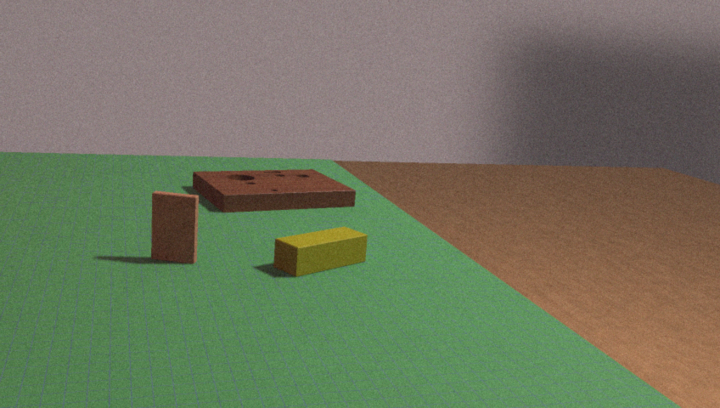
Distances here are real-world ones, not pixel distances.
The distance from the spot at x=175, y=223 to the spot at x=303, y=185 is 0.281 metres.
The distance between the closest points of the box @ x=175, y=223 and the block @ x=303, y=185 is 0.176 metres.
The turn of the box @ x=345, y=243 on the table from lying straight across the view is 44 deg.
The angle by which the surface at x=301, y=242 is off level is 2 deg.
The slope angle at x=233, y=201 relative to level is 90 deg.
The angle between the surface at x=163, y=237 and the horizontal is 90 deg.
